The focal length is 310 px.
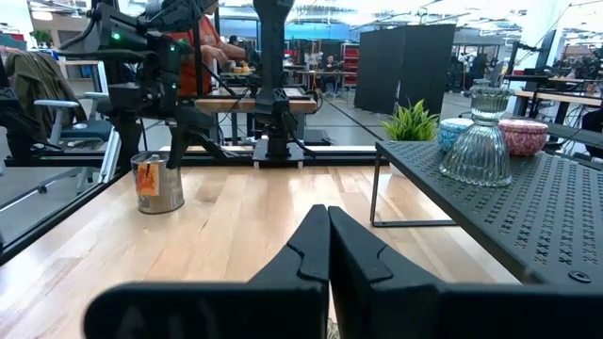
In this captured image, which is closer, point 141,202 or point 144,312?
point 144,312

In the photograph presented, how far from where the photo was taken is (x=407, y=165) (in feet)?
1.16

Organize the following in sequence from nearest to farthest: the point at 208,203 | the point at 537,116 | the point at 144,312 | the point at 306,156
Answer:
the point at 144,312
the point at 208,203
the point at 306,156
the point at 537,116

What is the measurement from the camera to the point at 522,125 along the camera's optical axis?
1.298 ft

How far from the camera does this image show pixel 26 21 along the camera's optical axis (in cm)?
355.4

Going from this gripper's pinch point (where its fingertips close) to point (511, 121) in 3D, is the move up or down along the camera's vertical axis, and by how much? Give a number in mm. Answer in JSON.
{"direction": "up", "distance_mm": 86}

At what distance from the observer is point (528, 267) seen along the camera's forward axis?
17.6cm

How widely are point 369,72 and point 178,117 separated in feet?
14.49

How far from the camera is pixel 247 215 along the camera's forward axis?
522 millimetres

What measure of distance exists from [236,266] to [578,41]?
183.29 inches

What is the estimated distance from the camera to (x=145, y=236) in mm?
449

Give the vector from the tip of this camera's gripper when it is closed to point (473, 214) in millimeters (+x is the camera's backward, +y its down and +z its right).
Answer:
(-131, 16, 126)

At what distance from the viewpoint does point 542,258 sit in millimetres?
185

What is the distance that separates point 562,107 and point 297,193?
4203 mm

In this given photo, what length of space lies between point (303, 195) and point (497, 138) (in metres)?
0.36

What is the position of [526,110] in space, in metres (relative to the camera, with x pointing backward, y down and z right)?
(-3.536, -0.699, 2.635)

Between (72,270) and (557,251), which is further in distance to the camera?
(72,270)

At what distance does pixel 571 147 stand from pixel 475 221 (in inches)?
150.35

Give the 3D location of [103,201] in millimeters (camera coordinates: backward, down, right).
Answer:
(-559, 56, -363)

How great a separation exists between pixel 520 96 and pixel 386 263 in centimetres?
434.9

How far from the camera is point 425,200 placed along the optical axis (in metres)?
0.59

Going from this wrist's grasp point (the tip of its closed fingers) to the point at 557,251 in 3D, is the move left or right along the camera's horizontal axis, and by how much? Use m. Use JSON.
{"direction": "right", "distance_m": 0.152}

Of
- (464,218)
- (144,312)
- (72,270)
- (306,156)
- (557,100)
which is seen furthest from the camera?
(557,100)

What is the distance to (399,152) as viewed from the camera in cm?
40.8

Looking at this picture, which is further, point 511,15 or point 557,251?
point 511,15

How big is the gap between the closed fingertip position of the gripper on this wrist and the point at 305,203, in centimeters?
45.9

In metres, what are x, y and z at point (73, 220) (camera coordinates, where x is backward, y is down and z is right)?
(-0.490, 0.081, -0.366)
